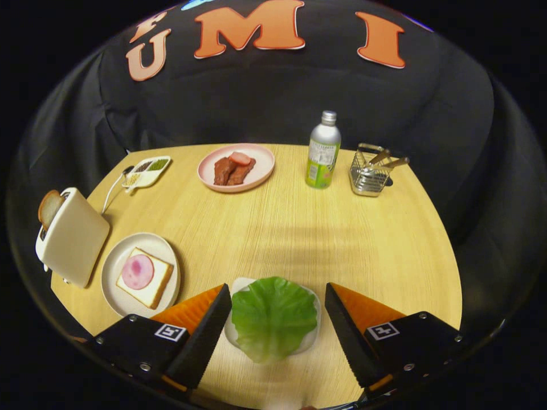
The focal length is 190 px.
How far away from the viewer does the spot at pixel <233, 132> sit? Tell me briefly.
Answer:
25.5 inches or so.
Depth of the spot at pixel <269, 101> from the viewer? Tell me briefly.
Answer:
19.7 inches, roughly.
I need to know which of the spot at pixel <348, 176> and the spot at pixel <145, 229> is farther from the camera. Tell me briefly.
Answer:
the spot at pixel <348, 176>
